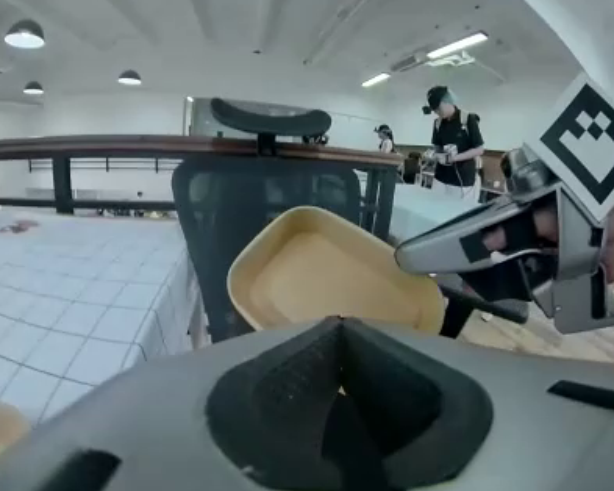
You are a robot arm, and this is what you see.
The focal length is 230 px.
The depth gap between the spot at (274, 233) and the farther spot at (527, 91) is 2.3 m.
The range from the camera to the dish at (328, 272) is 0.2 m.
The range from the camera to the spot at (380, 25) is 3.0 m.
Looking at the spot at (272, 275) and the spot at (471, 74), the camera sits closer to the spot at (272, 275).
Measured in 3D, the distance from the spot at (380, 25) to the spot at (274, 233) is 4.9 m.
